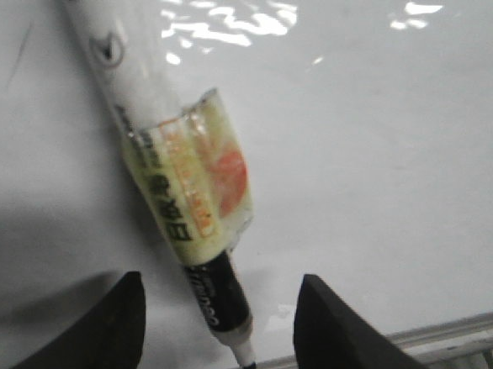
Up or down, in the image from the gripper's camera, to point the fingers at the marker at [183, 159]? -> up
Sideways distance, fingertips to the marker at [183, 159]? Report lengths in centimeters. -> left: 0.9 cm
